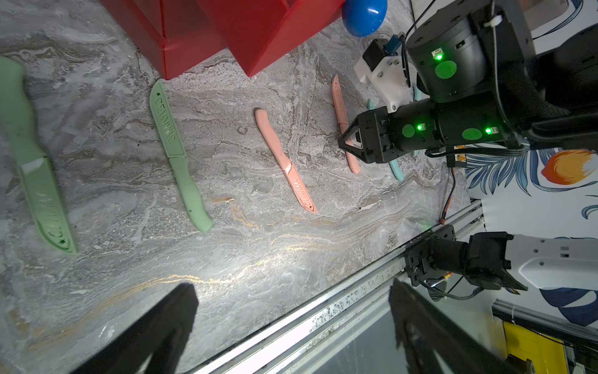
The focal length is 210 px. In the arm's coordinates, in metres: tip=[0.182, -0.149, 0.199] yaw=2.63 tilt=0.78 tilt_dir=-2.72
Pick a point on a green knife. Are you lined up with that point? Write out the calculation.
Green knife: pixel (158, 103)
Going straight down, the gripper lands at: (215, 239)
Gap right in the picture ~ -0.069 m
Gap up in the picture ~ 0.147 m
Picture right, in the arm's axes = (cos(yaw), sin(yaw)) = (cos(2.63), sin(2.63)) = (-0.872, 0.490)
Picture up, in the arm's axes = (-sin(yaw), cos(yaw)) = (-0.490, -0.872)
Move = gap right * picture right + gap up * picture up = -0.069 * (-0.872, 0.490) + 0.147 * (-0.490, -0.872) = (-0.012, -0.162) m
New position = tip + move = (0.182, -0.149) + (-0.012, -0.162) = (0.170, -0.311) m
Length of the move = sqrt((-0.012)**2 + (-0.162)**2) = 0.162 m
Lined up (within 0.02 m)? 0.162 >= 0.02, so no
